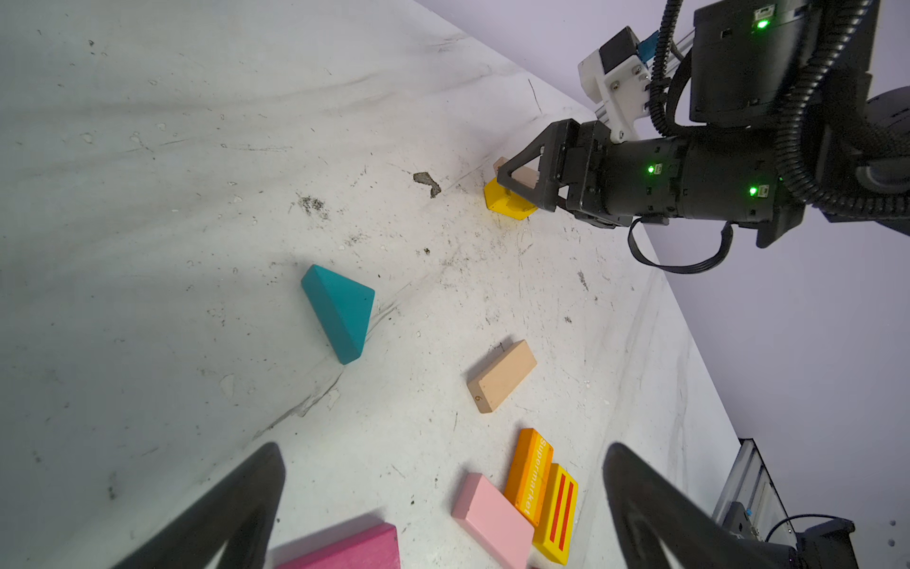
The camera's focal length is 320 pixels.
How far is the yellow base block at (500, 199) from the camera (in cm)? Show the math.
Actual size ≈ 6.2 cm
Edges: (483, 187), (526, 218)
Size in the image = √((526 - 483)² + (218 - 187)²) = 53 px
Distance from the camera = focal length · actual size / size in the image = 320 · 6.2 / 53 = 37.4 cm
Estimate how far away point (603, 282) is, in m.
0.476
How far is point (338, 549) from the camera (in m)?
0.164
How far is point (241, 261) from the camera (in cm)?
19.3
